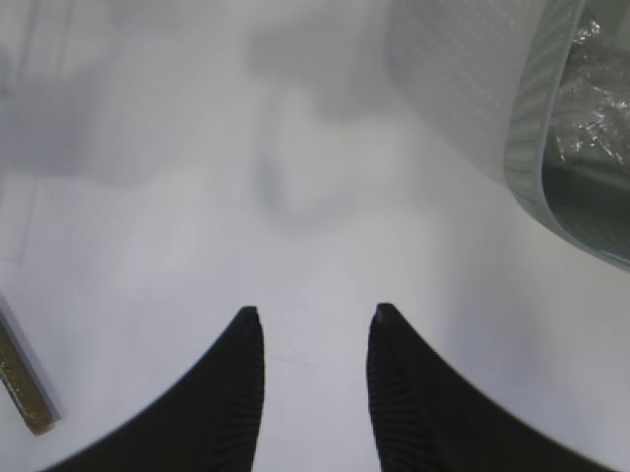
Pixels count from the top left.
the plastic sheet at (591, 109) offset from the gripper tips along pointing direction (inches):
6
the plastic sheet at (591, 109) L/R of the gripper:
right
